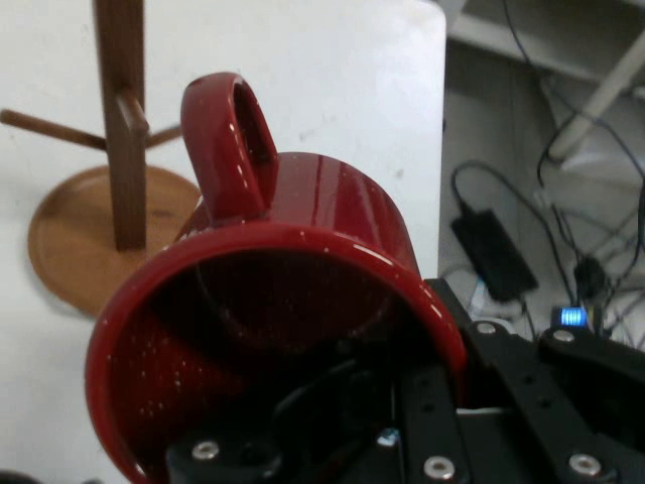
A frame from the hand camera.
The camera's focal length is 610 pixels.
Tell me the distance from the viewpoint to the mug tree at pixel (120, 152). Report lengths in centimeters.
Answer:
38cm
the depth at pixel (542, 119)? Report lengths in centimeters.
Answer:
151cm
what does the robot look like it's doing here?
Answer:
It seems to be handling a mug, probably to hang it on the wooden stand or take it off.
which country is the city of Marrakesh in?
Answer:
Morocco
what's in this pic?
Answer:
A black robot gripper is at a red mug, with a wooden mug tree on a white table behind it and black cables on the floor to the right.
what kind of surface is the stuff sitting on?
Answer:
A plain white tabletop with a rounded corner.
